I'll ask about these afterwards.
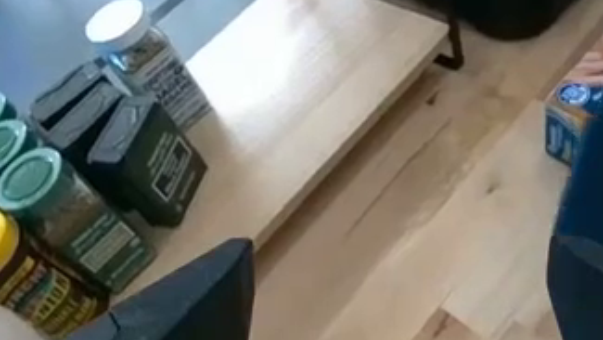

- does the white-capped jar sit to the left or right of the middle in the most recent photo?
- Left
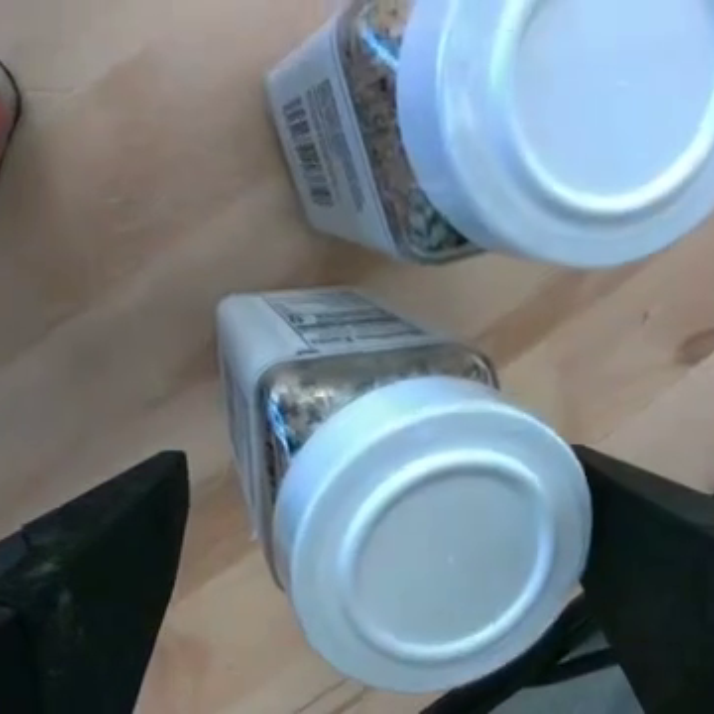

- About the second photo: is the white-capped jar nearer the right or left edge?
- Right
